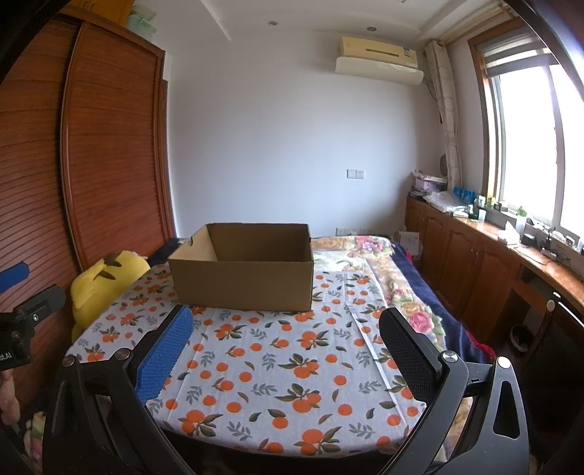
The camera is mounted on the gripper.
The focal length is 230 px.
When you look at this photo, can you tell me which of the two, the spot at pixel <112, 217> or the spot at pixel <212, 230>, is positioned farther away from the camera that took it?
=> The spot at pixel <112, 217> sits farther back.
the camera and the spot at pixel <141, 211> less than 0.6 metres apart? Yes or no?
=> no
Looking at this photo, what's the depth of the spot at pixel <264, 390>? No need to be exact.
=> About 0.28 metres from the camera.
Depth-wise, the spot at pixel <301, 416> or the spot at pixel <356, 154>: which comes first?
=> The spot at pixel <301, 416> is nearer the lens.
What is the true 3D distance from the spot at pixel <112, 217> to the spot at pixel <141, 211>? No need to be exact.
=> ~0.24 metres
